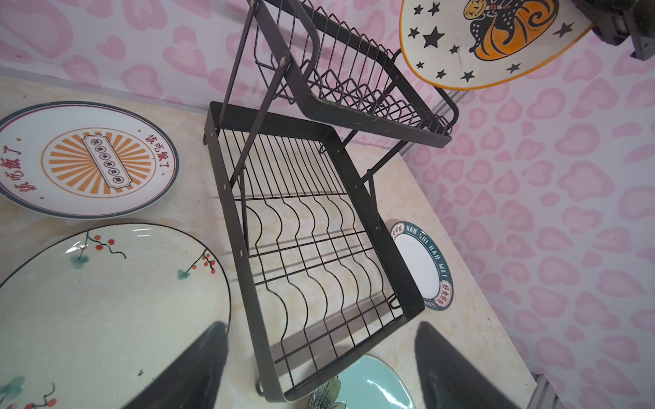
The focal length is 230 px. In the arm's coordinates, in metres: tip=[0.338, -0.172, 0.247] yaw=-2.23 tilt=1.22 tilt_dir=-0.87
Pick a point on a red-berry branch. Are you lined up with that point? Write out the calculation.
Red-berry branch: pixel (99, 247)
Spot straight below the gripper: (206, 384)
Offset right in the picture ≈ -0.148 m
Offset up in the picture ≈ 0.111 m
Picture right, in the arm's axes = (cos(yaw), sin(yaw)) = (cos(-2.23), sin(-2.23)) = (-0.612, -0.790)
Picture up, in the arm's axes = (-sin(yaw), cos(yaw)) = (0.790, -0.612)
Move = offset right × picture right + offset up × picture up = -0.148 × (-0.612, -0.790) + 0.111 × (0.790, -0.612) = (0.178, 0.049) m
Target = tip + move = (0.338, -0.172) + (0.178, 0.049) = (0.516, -0.123) m
Distance to move = √(0.178² + 0.049²) = 0.185 m
Lined up (within 0.02 m)? 0.185 ≥ 0.02, so no
